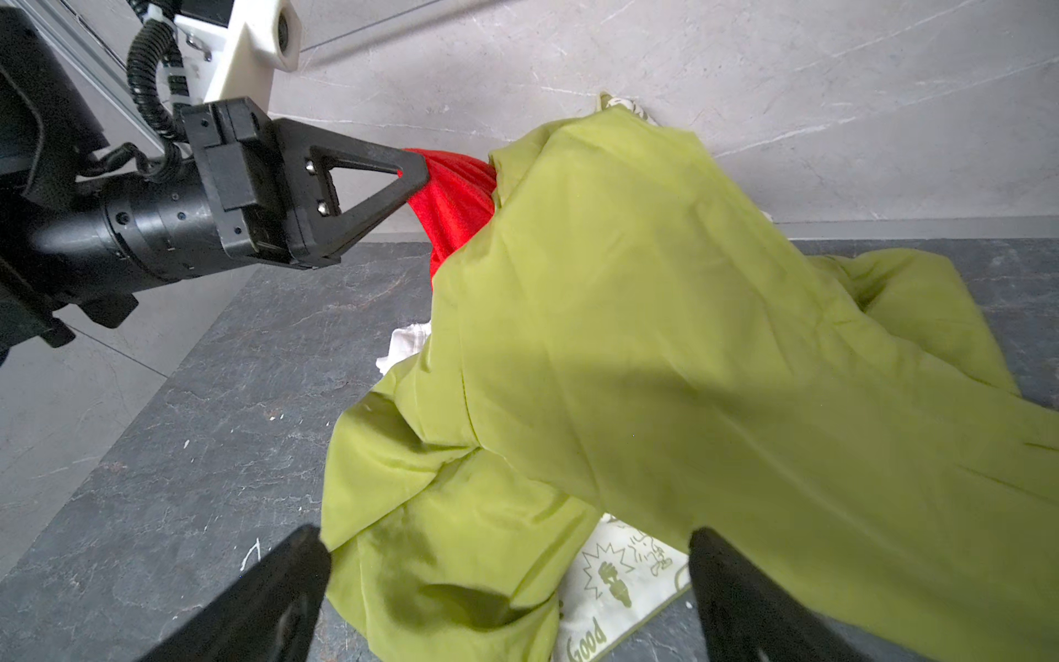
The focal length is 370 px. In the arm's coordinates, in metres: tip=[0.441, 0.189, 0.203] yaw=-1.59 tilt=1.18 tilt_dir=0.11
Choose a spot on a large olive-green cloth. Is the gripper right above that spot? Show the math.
Large olive-green cloth: at (659, 368)
Going straight down, the gripper lands at: (593, 607)
Error right in the picture ≈ 0.063 m
Error up in the picture ≈ 0.095 m
Picture right, in the arm's axes = (cos(yaw), sin(yaw)) = (cos(-1.59), sin(-1.59)) = (-0.019, -1.000)
Picture up, in the arm's axes = (-sin(yaw), cos(yaw)) = (1.000, -0.019)
Move = error right × picture right + error up × picture up = 0.063 × (-0.019, -1.000) + 0.095 × (1.000, -0.019) = (0.094, -0.065) m
New position = tip + move = (0.441, 0.189) + (0.094, -0.065) = (0.535, 0.124) m
Length of the move = √(0.094² + (-0.065)²) = 0.114 m
Lined up (within 0.02 m)? 0.114 ≥ 0.02, so no
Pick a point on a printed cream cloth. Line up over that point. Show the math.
Printed cream cloth: at (626, 575)
Going straight down, the gripper lands at: (593, 607)
Error right in the picture ≈ 0.024 m
Error up in the picture ≈ 0.014 m
Picture right, in the arm's axes = (cos(yaw), sin(yaw)) = (cos(-1.59), sin(-1.59)) = (-0.019, -1.000)
Picture up, in the arm's axes = (-sin(yaw), cos(yaw)) = (1.000, -0.019)
Move = error right × picture right + error up × picture up = 0.024 × (-0.019, -1.000) + 0.014 × (1.000, -0.019) = (0.014, -0.024) m
New position = tip + move = (0.441, 0.189) + (0.014, -0.024) = (0.455, 0.165) m
Length of the move = √(0.014² + (-0.024)²) = 0.028 m
Already lined up (within 0.02 m)? 0.028 ≥ 0.02, so no
